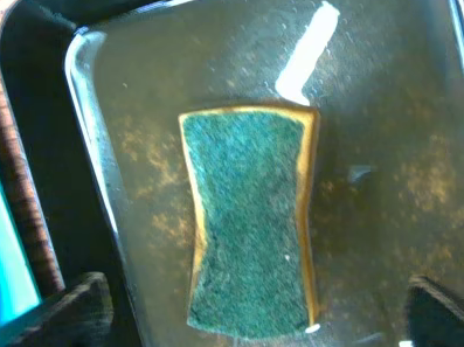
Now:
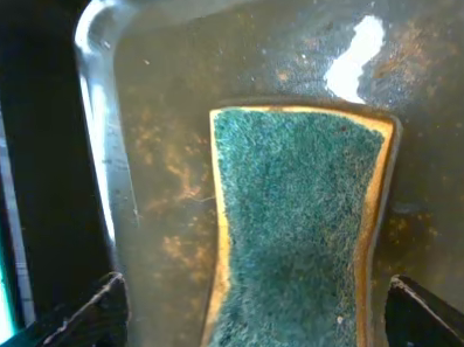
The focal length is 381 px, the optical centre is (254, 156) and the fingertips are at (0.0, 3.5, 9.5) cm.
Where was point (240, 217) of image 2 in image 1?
[209, 192]
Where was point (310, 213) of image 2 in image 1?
[257, 183]
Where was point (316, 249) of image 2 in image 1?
[264, 209]
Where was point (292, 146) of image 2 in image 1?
[241, 137]
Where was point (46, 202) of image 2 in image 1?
[59, 197]
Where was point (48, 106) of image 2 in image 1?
[51, 123]
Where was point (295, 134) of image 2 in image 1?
[242, 129]
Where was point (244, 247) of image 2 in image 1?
[214, 213]
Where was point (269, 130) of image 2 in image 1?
[223, 127]
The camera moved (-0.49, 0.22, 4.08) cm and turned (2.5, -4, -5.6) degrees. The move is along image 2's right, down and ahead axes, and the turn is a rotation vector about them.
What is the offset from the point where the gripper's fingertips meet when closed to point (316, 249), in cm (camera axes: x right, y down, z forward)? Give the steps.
In image 1: (264, 209)
Lens distortion: small
With the camera's turn undone = (264, 209) rotated by (-2.5, 4, 5.6) degrees = (285, 228)
Disparity in x = 285 - 316 = -31 px
Pixels from centre = 285 - 254 = 31 px
Depth = (focal length · move right - pixels from centre · move ahead) / disparity = (381 · (-0.49) - 31 · 4.08) / (-31) = (-186.69 - 126.48) / (-31) = -313.17 / (-31) = 10.1 cm
Right of the camera = (x - centre x) · depth / focal length = (316 - 254) · 10.1 / 381 = 1.6 cm
Down from the camera = (y - centre y) · depth / focal length = (249 - 156) · 10.1 / 381 = 2.5 cm
Offset = (right, down, depth) - fingertips = (1.6, 2.5, 10.1) - (0.0, 3.5, 9.5) = (1.6, -1.0, 0.6) cm
Between the fingers? maybe
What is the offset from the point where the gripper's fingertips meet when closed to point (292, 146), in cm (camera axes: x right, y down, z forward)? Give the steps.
In image 1: (241, 137)
Lens distortion: small
With the camera's turn undone = (241, 137) rotated by (-2.5, 4, 5.6) degrees = (269, 154)
Disparity in x = 269 - 292 = -23 px
Pixels from centre = 269 - 254 = 15 px
Depth = (focal length · move right - pixels from centre · move ahead) / disparity = (381 · (-0.49) - 15 · 4.08) / (-23) = (-186.69 - 61.2) / (-23) = -247.89 / (-23) = 10.8 cm
Right of the camera = (x - centre x) · depth / focal length = (292 - 254) · 10.8 / 381 = 1.1 cm
Down from the camera = (y - centre y) · depth / focal length = (146 - 156) · 10.8 / 381 = -0.3 cm
Offset = (right, down, depth) - fingertips = (1.1, -0.3, 10.8) - (0.0, 3.5, 9.5) = (1.1, -3.8, 1.3) cm
Between the fingers? no
